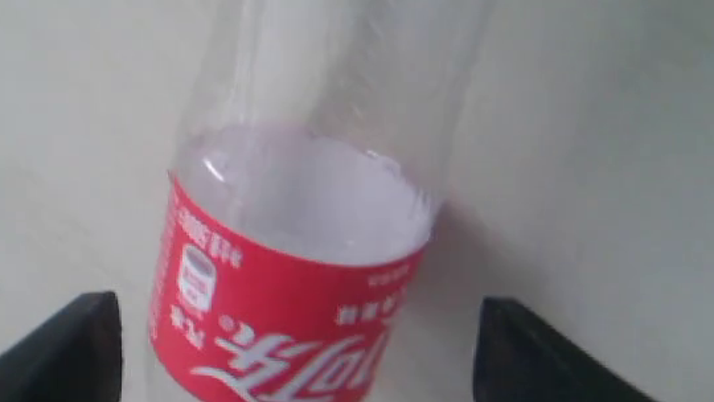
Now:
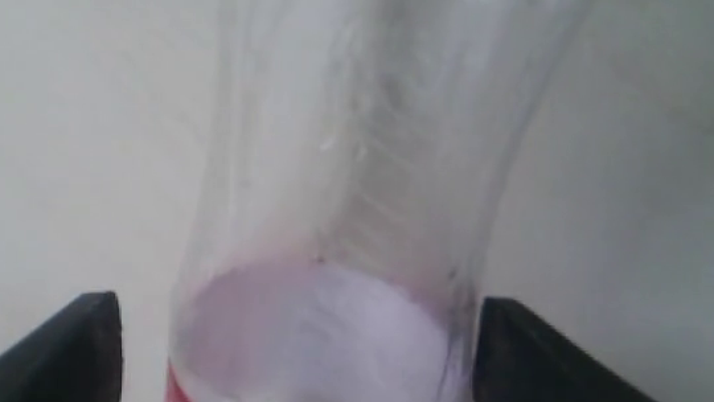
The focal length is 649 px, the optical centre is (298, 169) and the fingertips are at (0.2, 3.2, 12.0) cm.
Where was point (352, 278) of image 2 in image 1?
[343, 149]
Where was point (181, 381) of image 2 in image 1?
[186, 187]
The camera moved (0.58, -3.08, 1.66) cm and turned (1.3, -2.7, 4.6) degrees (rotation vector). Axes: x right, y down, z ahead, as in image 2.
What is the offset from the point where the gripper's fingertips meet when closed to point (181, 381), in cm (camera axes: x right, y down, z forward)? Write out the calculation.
Same point in image 1: (186, 187)
Lens distortion: small
Corrected for the turn = (186, 187) rotated by (-1.3, 2.7, -4.6) degrees = (220, 209)
Disparity in y = 209 - 381 = -172 px
Pixels from centre = 209 - 169 = 40 px
Depth = (focal length · move down - pixels from centre · move ahead) / disparity = (649 · (-3.08) - 40 · 1.66) / (-172) = (-1998.92 - 66.4) / (-172) = -2065.32 / (-172) = 12.0 cm
Right of the camera = (x - centre x) · depth / focal length = (181 - 298) · 12.0 / 649 = -2.2 cm
Down from the camera = (y - centre y) · depth / focal length = (381 - 169) · 12.0 / 649 = 3.9 cm
From the fingertips = (right, down, depth) - fingertips = (-2.2, 3.9, 12.0) - (0.2, 3.2, 12.0) = (-2.4, 0.7, 0.0) cm
Between the fingers? maybe
